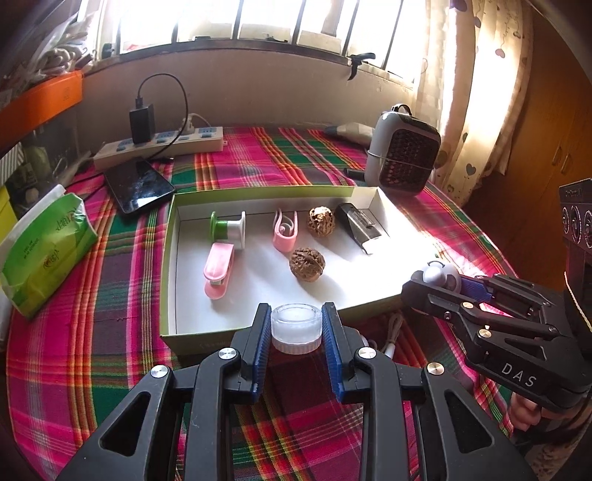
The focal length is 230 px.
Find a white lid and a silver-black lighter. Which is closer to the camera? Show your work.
White lid: pixel (296, 328), depth ≈ 10.9 cm
Silver-black lighter: pixel (357, 228), depth ≈ 23.7 cm
Comparison: 10.9 < 23.7
Closer: white lid
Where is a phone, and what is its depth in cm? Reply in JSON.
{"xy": [139, 185], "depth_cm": 24.3}
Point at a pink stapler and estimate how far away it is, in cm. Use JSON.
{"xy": [218, 272], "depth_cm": 16.0}
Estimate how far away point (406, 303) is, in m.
0.14
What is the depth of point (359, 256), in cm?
23.3
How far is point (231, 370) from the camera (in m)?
0.07
